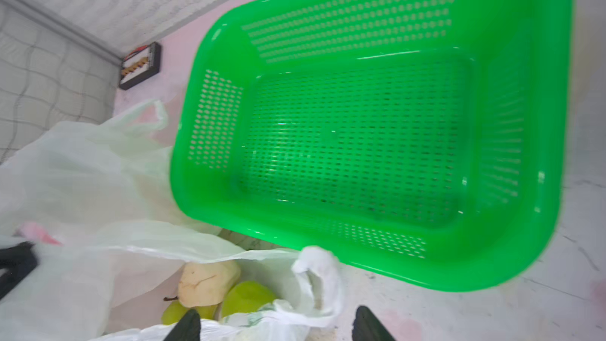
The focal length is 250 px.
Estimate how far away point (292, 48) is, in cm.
35.6
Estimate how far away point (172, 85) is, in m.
0.550
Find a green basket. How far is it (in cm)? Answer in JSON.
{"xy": [371, 135], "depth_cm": 30.8}
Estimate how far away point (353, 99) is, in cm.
32.7
